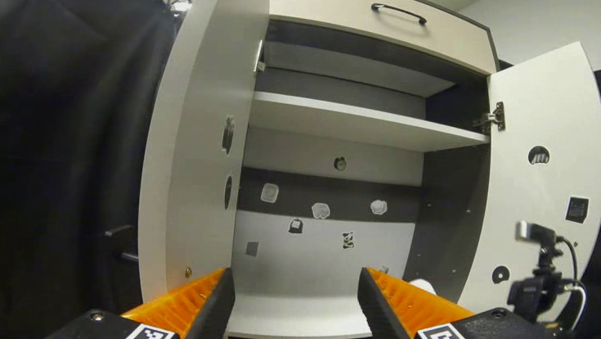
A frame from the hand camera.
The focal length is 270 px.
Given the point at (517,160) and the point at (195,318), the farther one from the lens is the point at (517,160).
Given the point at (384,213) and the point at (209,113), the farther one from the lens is the point at (384,213).
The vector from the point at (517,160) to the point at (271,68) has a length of 591 millimeters.
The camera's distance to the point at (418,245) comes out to 621 millimeters.
